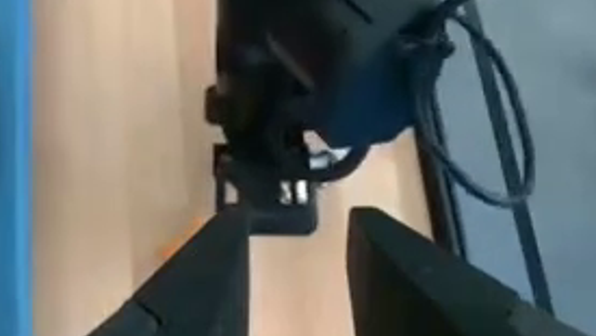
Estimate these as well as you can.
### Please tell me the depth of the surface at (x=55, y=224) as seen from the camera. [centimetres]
I'd say 45.0 cm.

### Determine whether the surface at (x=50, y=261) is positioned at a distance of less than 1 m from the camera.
yes

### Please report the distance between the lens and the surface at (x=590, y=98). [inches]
94.8 in.

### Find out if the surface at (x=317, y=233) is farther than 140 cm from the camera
no

